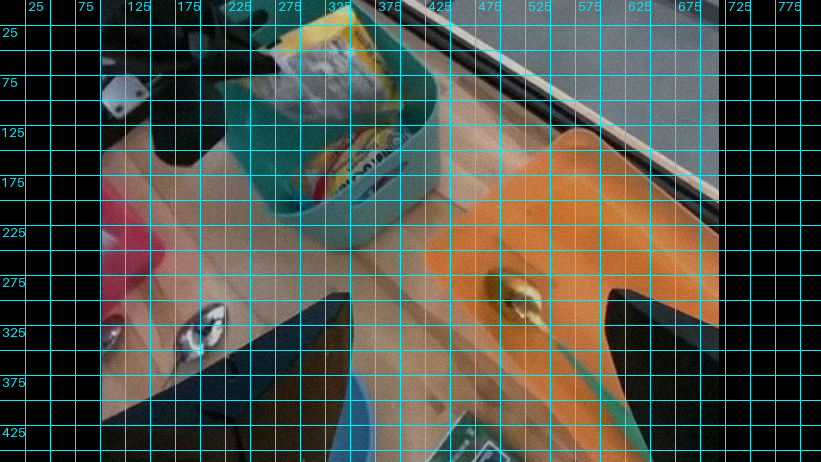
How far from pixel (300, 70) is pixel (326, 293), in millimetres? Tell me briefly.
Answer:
Estimated: 207 millimetres.
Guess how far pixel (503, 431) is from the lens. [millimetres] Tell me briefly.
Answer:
Roughly 405 millimetres.
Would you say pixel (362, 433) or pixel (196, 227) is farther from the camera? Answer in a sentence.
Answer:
Pixel (196, 227) is further.
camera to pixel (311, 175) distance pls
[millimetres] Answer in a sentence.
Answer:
That's 508 millimetres.
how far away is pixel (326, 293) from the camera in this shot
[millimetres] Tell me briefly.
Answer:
Roughly 495 millimetres.
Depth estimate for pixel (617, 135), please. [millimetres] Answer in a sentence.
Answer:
I'd say 486 millimetres.
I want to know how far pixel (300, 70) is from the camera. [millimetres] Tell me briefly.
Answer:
About 423 millimetres.
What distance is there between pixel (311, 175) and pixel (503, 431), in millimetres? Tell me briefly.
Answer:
About 301 millimetres apart.
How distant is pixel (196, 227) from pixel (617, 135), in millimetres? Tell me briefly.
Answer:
About 458 millimetres.
